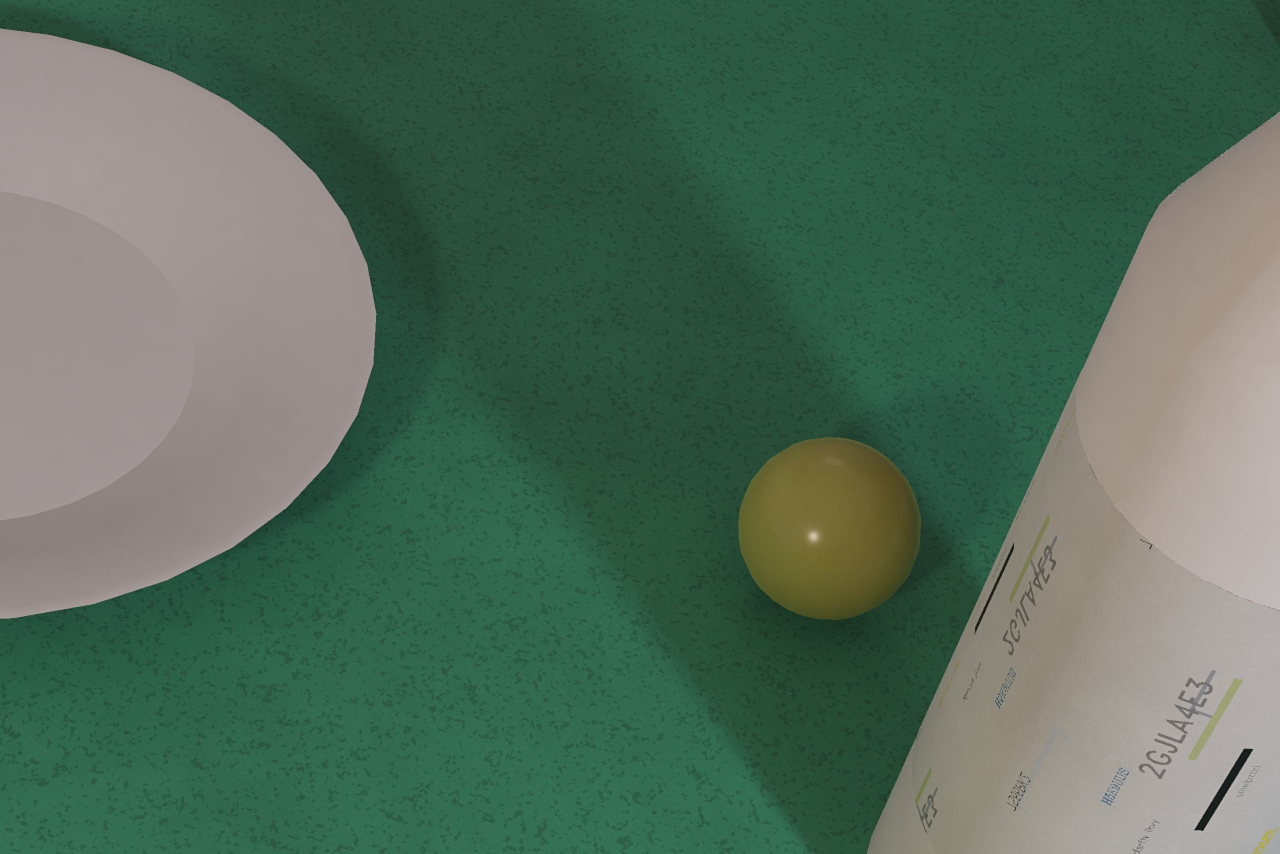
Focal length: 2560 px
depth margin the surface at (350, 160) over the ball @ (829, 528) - 10.9 cm
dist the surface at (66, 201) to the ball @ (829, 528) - 21.7 cm
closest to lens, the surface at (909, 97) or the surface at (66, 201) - the surface at (66, 201)
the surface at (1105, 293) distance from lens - 71.0 cm
